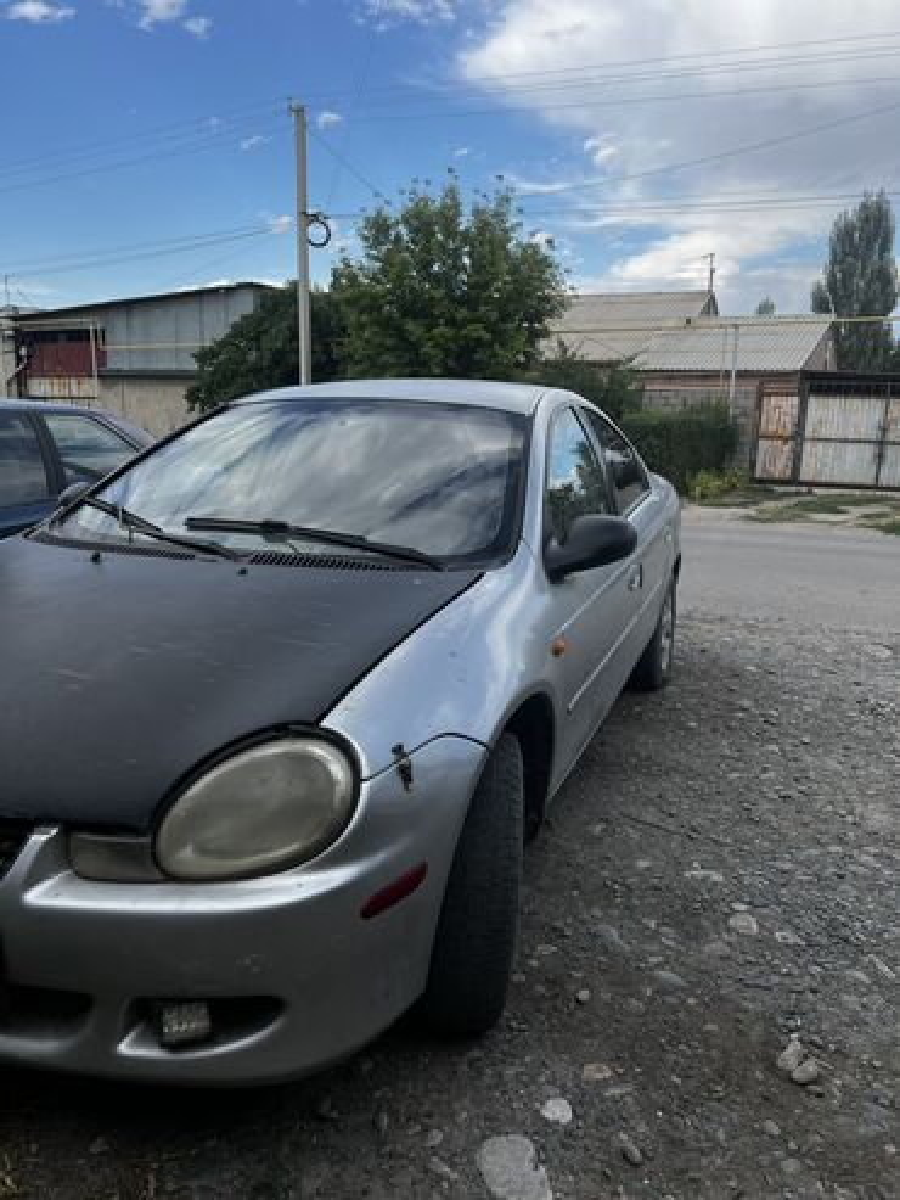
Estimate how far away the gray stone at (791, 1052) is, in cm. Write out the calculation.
Endpoints: (799, 1038), (778, 1069)
Real span ≈ 8.6 cm
Apparent span = √((799 − 778)² + (1069 − 1038)²) = 37 px
Focal length ≈ 1010 px
Distance from the camera = focal length × real span ÷ apparent span = 1010 × 8.6 ÷ 37 = 234.8 cm
